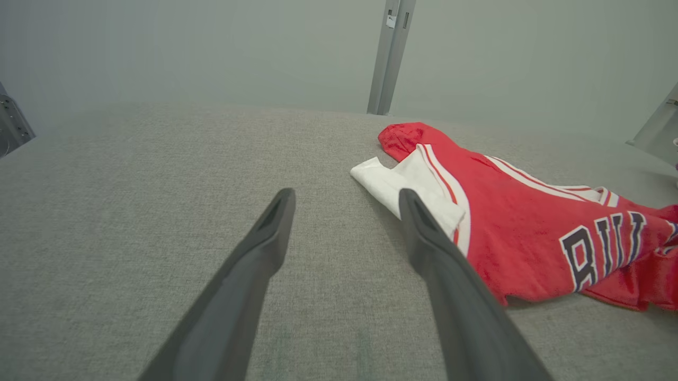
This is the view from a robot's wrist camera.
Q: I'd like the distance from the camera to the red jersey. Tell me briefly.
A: Looks like 18.4 cm.
